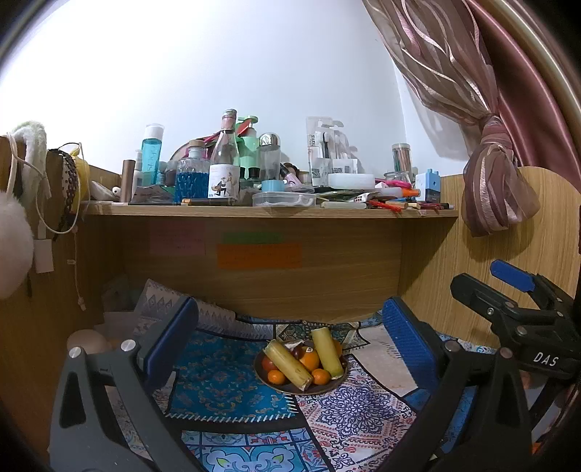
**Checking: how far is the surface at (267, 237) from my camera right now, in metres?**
~0.539 m.

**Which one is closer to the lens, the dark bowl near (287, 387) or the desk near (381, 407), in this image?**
The desk.

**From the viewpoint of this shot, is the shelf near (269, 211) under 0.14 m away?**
No.

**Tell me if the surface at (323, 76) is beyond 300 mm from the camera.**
Yes.

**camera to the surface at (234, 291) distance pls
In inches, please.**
~21.0 in.

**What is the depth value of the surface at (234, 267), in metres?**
~0.528 m.

